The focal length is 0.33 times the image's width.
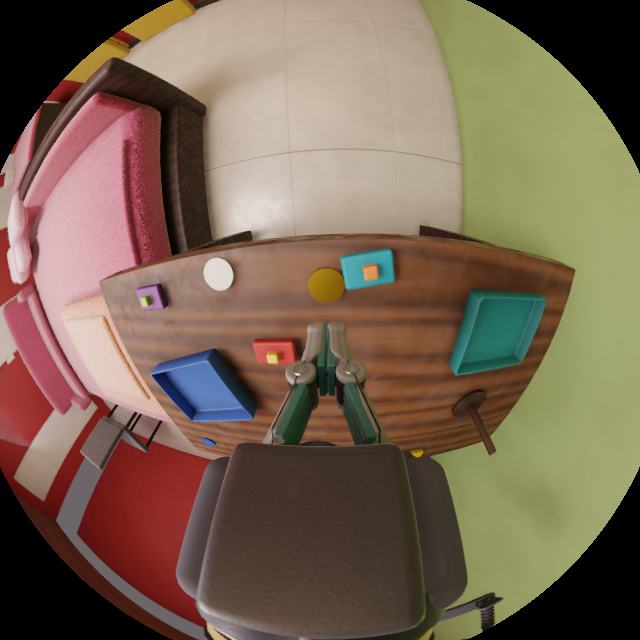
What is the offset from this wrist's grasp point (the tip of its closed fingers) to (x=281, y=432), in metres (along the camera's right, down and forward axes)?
(-0.019, 0.023, -0.065)

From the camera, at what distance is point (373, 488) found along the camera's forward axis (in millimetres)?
24

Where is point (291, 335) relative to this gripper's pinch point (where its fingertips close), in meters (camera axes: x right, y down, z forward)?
(-0.045, 0.003, 0.159)

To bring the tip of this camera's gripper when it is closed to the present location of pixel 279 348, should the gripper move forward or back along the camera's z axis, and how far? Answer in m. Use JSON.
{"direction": "forward", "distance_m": 0.153}

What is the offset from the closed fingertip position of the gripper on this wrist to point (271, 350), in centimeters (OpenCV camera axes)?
(-7.3, 2.4, 15.5)

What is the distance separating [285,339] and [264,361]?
1.94 inches

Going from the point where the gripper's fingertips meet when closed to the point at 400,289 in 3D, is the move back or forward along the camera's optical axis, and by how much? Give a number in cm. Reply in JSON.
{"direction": "forward", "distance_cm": 11.9}

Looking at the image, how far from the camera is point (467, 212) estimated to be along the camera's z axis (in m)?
0.80

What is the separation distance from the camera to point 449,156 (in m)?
0.71

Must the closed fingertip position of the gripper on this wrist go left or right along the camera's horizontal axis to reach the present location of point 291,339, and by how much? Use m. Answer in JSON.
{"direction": "left", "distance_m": 0.044}

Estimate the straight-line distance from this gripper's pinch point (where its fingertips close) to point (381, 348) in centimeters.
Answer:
18.7

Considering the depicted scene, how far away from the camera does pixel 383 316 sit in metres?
0.27

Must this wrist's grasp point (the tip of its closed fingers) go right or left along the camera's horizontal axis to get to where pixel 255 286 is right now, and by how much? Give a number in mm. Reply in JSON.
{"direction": "left", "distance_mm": 87}

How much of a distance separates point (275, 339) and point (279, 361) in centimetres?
3.4

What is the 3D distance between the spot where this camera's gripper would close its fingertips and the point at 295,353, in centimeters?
16.9

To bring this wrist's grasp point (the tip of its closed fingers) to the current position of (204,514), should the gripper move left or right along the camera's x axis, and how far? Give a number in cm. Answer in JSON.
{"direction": "left", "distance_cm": 3.3}

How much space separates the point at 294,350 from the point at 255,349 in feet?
0.18

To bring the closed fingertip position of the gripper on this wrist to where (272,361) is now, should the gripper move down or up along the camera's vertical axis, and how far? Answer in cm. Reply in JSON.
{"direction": "down", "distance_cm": 3.9}

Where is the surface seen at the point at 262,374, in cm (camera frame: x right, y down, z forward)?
(-9.5, 9.0, 33.5)

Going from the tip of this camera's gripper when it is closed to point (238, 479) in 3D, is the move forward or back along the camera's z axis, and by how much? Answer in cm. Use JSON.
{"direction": "back", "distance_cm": 10.9}
